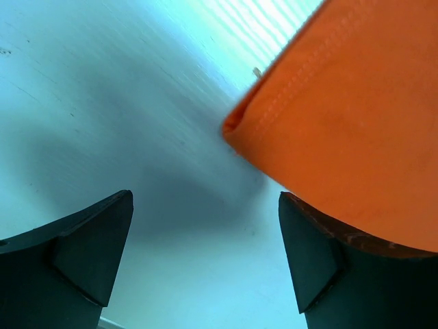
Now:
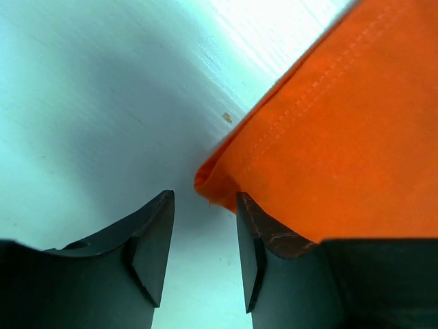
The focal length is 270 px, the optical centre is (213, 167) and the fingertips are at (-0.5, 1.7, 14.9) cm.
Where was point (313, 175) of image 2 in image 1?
[340, 122]
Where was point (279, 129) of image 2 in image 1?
[308, 71]
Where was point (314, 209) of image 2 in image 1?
[342, 161]
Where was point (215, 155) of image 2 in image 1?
[243, 103]
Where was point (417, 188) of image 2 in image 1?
out of view
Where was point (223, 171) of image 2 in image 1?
[251, 119]
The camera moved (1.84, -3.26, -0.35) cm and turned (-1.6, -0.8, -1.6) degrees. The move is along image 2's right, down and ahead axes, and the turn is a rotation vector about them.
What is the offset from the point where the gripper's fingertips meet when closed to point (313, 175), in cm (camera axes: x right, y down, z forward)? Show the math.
Match in image 1: (340, 122)
Lens distortion: small
Without the rotation = (340, 122) rotated by (1.6, 0.8, 1.6) degrees = (347, 118)
Disparity in y = 118 - 175 = -57 px
Pixels from centre = 118 - 167 = -49 px
Depth = (focal length * move down - pixels from centre * move ahead) / disparity = (270 * (-3.26) - (-49) * (-0.35)) / (-57) = (-880.2 - 17.15) / (-57) = -897.35 / (-57) = 15.7 cm
Right of the camera = (x - centre x) * depth / focal length = (313 - 213) * 15.7 / 270 = 5.8 cm
Down from the camera = (y - centre y) * depth / focal length = (175 - 167) * 15.7 / 270 = 0.5 cm
From the fingertips = (right, down, depth) - fingertips = (5.8, 0.5, 15.7) - (-0.5, 1.7, 14.9) = (6.3, -1.2, 0.8) cm
Would closing now pinch that exact spot? no
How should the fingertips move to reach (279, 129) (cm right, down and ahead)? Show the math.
Match in image 1: (308, 71)
Lens distortion: small
Without the rotation = (308, 71) rotated by (1.6, 0.8, 1.6) degrees = (316, 65)
Disparity in y = 65 - 129 = -64 px
Pixels from centre = 65 - 167 = -102 px
Depth = (focal length * move down - pixels from centre * move ahead) / disparity = (270 * (-3.26) - (-102) * (-0.35)) / (-64) = (-880.2 - 35.7) / (-64) = -915.9 / (-64) = 14.3 cm
Right of the camera = (x - centre x) * depth / focal length = (279 - 213) * 14.3 / 270 = 3.5 cm
Down from the camera = (y - centre y) * depth / focal length = (129 - 167) * 14.3 / 270 = -2.0 cm
From the fingertips = (right, down, depth) - fingertips = (3.5, -2.0, 14.3) - (-0.5, 1.7, 14.9) = (4.0, -3.7, -0.6) cm
Would closing now pinch that exact spot? no
